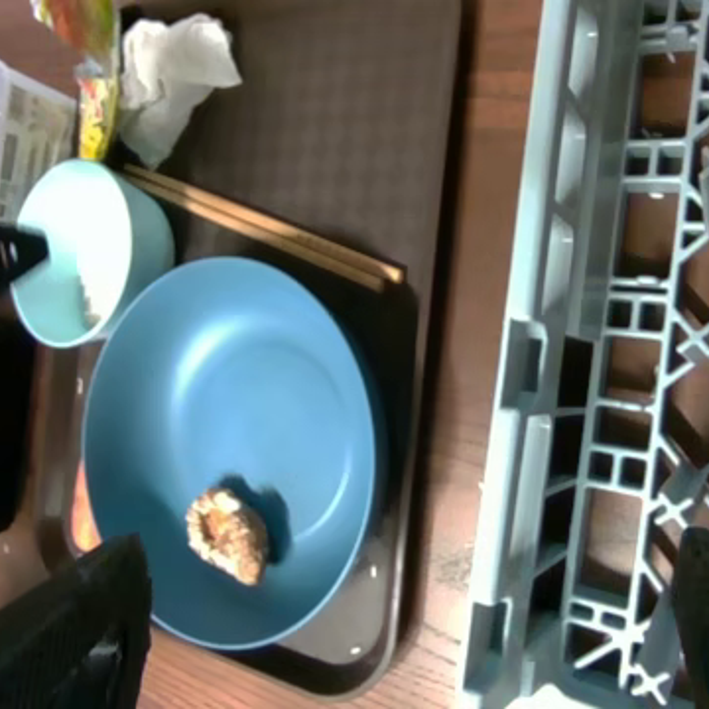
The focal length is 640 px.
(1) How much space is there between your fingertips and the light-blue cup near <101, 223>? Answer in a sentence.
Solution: Distance is 42.9 centimetres.
